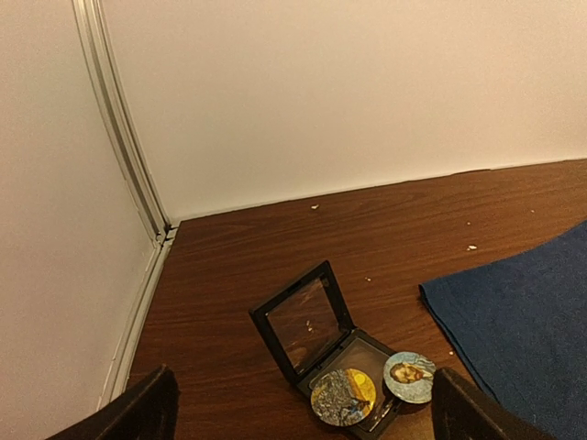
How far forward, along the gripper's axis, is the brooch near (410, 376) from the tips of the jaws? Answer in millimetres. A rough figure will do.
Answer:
66 millimeters
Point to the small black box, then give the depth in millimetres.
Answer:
(353, 362), 212 millimeters
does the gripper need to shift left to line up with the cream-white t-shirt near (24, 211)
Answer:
Not found
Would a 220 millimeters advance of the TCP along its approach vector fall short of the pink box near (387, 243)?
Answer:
No pink box in this image
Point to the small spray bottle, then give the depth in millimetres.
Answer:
Not in the image
